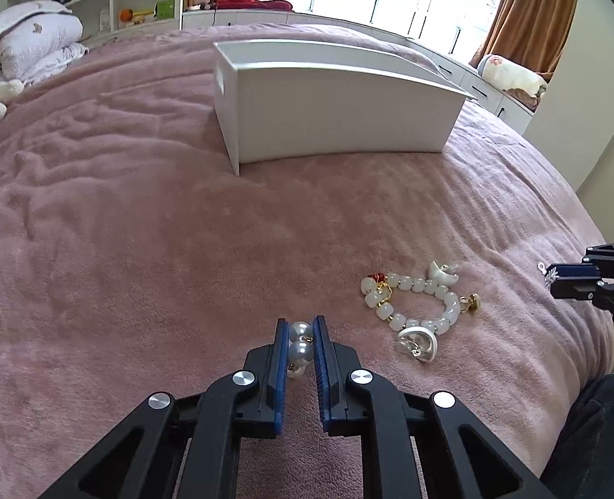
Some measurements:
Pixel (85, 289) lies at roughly 133 millimeters from the camera.
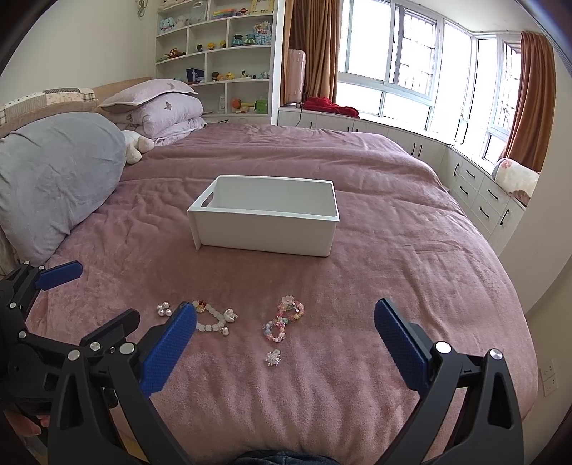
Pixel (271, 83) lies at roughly 1371 millimeters from the camera.
